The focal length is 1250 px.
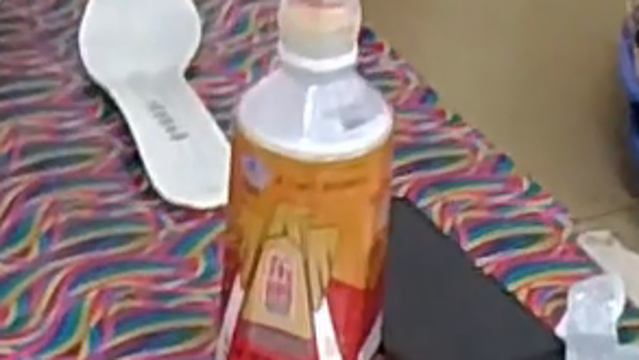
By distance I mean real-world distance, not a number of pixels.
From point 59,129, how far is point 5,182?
6.5 centimetres

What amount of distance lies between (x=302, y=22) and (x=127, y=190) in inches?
10.28

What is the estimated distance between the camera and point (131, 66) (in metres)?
0.79

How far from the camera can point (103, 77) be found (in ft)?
2.56

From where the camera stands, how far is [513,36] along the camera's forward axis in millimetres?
2602

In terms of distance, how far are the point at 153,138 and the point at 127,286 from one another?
0.382 ft

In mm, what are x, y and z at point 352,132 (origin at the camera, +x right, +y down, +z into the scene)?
(13, -19, 491)

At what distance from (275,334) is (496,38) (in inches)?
83.30

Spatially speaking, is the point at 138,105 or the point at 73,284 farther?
the point at 138,105

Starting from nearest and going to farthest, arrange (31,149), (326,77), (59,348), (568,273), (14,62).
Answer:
(326,77)
(59,348)
(568,273)
(31,149)
(14,62)

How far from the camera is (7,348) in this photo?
0.59m

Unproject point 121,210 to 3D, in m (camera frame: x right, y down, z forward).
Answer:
(-0.110, 0.017, 0.687)

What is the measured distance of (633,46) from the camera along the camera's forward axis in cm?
202.9

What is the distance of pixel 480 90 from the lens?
239.6 centimetres

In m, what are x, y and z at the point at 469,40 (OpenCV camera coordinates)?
(0.306, -0.285, 2.574)

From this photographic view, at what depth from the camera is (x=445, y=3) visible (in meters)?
2.73

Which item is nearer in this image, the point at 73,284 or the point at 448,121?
the point at 73,284

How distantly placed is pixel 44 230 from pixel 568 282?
0.914 ft

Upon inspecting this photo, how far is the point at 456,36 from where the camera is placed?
102.41 inches

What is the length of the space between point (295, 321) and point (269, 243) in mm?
40

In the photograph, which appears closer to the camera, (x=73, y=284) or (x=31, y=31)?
(x=73, y=284)

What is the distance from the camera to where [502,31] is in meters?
2.62

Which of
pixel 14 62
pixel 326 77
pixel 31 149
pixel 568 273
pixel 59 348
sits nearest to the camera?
pixel 326 77
